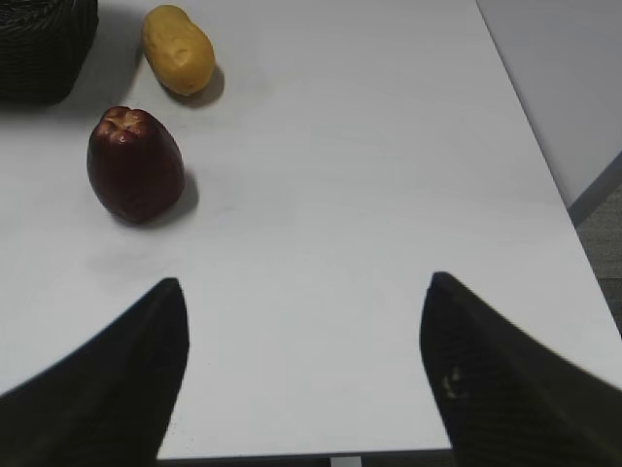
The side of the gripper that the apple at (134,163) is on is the left.
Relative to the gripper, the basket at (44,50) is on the left.
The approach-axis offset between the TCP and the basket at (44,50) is 345 mm.
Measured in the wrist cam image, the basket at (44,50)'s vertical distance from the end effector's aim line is 31 mm up.
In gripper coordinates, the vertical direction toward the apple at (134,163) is down.
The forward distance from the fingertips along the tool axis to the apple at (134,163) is 224 mm.
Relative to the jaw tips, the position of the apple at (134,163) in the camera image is higher.
